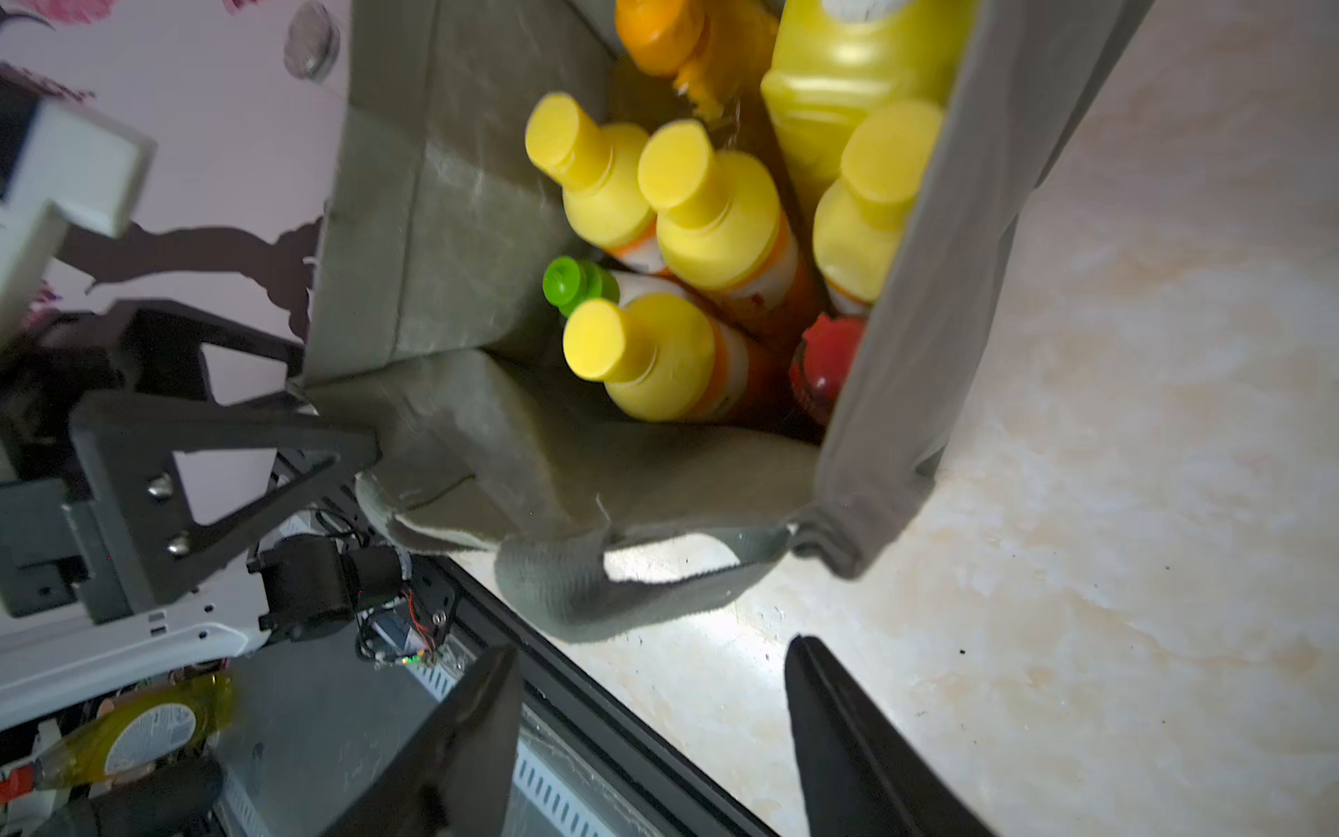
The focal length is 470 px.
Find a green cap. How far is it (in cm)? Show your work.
Pixel: (579, 280)
Opposite edges: (543, 293), (609, 274)
Apparent span = √((609 − 543)² + (293 − 274)²) = 69 px
Actual span ≈ 3.3 cm
Distance = focal length × actual span / apparent span = 470 × 3.3 / 69 = 22.5 cm
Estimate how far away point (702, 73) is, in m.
0.208
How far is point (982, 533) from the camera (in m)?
0.312
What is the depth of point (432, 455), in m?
0.201
